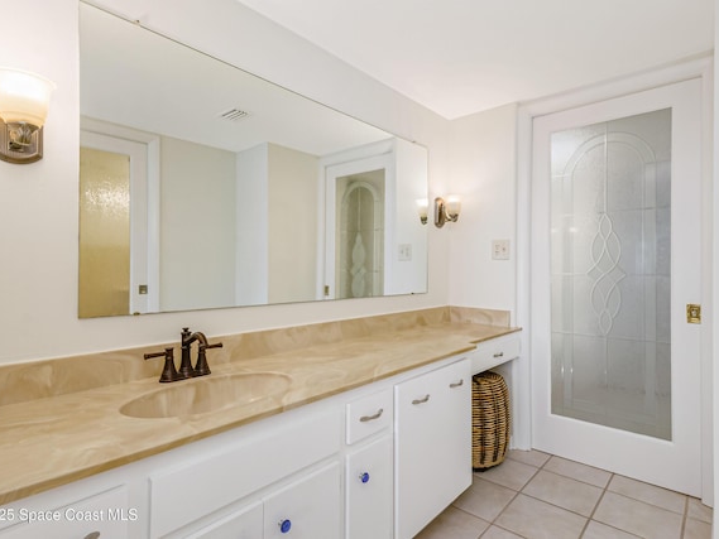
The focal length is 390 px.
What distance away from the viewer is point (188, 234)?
5.05ft

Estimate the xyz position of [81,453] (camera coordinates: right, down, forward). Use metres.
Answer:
(-0.58, 0.38, 0.83)

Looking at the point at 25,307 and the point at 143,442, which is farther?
the point at 25,307

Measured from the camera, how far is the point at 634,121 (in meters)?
2.22

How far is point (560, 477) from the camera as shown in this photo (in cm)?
221

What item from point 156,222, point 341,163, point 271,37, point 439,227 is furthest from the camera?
point 439,227

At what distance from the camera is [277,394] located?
3.94 ft

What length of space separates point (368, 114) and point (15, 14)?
1.48 meters

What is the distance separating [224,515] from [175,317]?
2.43 ft

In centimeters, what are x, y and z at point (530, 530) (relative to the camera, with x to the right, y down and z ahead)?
(79, 120, 176)

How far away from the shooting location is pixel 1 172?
3.68 ft

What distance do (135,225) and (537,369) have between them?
2430 mm

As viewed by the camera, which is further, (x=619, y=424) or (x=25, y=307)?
(x=619, y=424)

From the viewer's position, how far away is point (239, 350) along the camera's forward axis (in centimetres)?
163

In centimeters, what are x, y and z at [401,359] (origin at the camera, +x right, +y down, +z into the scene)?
(18, 38, 165)

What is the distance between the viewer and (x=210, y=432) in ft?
3.14

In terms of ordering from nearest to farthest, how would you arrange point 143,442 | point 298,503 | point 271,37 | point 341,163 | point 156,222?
point 143,442 < point 298,503 < point 156,222 < point 271,37 < point 341,163

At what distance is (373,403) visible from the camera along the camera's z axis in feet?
4.62

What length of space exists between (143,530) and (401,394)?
919 millimetres

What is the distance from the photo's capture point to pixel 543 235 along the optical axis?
8.33 feet

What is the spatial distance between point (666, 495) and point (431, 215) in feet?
6.74

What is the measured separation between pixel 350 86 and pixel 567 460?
8.52ft

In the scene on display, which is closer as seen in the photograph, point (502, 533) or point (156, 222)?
point (156, 222)
